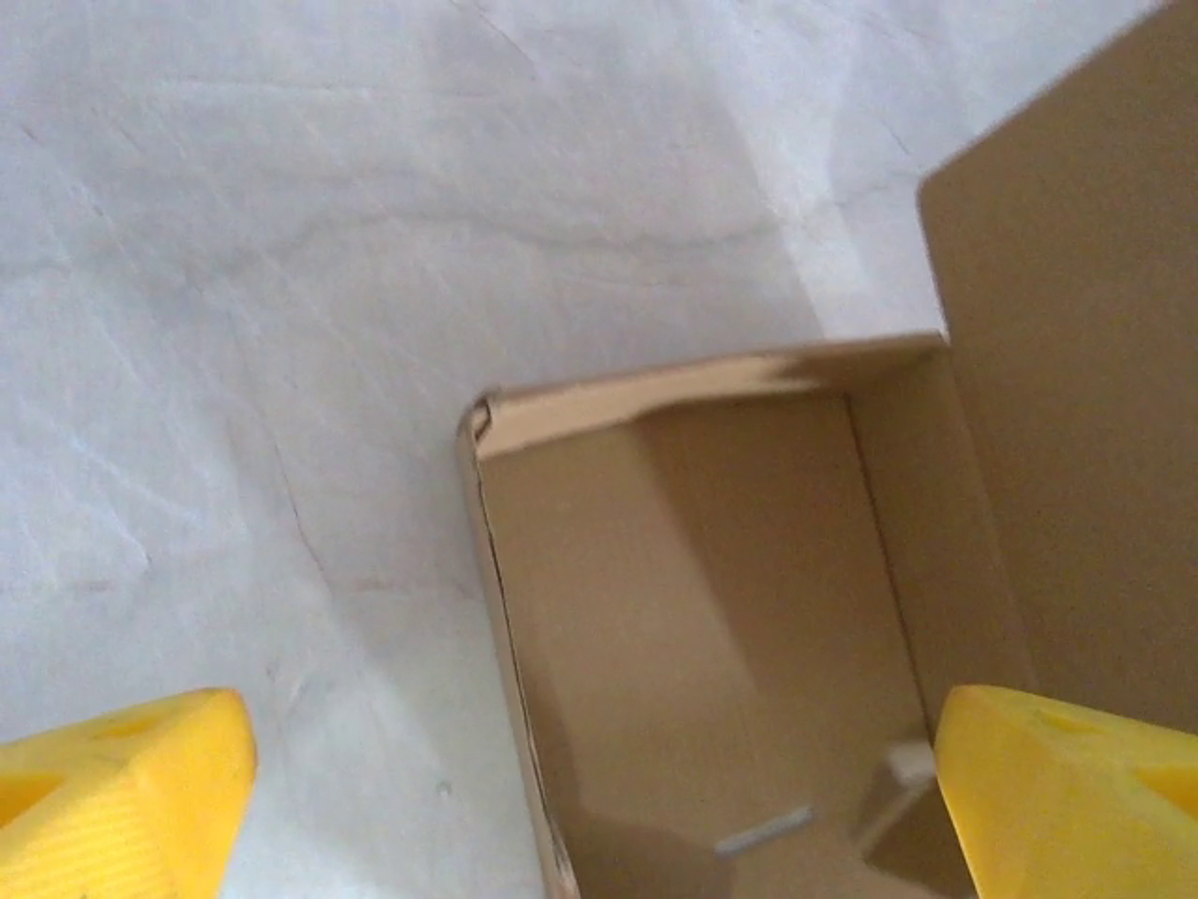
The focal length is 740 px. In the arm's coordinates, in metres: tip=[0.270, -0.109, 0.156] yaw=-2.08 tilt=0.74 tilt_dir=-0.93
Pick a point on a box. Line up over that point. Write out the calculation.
Box: pixel (751, 557)
Spot straight below the gripper: (431, 660)
Offset right in the picture ~ 0.108 m
Offset up in the picture ~ 0.032 m
Picture right, in the arm's axes = (cos(yaw), sin(yaw)) = (cos(-2.08), sin(-2.08)) = (-0.487, -0.873)
Picture up, in the arm's axes = (-sin(yaw), cos(yaw)) = (0.873, -0.487)
Move = offset right * picture right + offset up * picture up = 0.108 * (-0.487, -0.873) + 0.032 * (0.873, -0.487) = (-0.025, -0.110) m
New position = tip + move = (0.270, -0.109) + (-0.025, -0.110) = (0.245, -0.219) m
Length of the move = sqrt((-0.025)**2 + (-0.110)**2) = 0.113 m
Lined up to begin with (within 0.02 m)? 0.113 >= 0.02, so no
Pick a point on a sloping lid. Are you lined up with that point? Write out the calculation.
Sloping lid: pixel (1062, 225)
Spot straight below the gripper: (431, 660)
Offset right in the picture ~ 0.132 m
Offset up in the picture ~ 0.107 m
Picture right, in the arm's axes = (cos(yaw), sin(yaw)) = (cos(-2.08), sin(-2.08)) = (-0.487, -0.873)
Picture up, in the arm's axes = (-sin(yaw), cos(yaw)) = (0.873, -0.487)
Move = offset right * picture right + offset up * picture up = 0.132 * (-0.487, -0.873) + 0.107 * (0.873, -0.487) = (0.029, -0.167) m
New position = tip + move = (0.270, -0.109) + (0.029, -0.167) = (0.299, -0.276) m
Length of the move = sqrt(0.029**2 + (-0.167)**2) = 0.169 m
Lined up (within 0.02 m)? 0.169 >= 0.02, so no
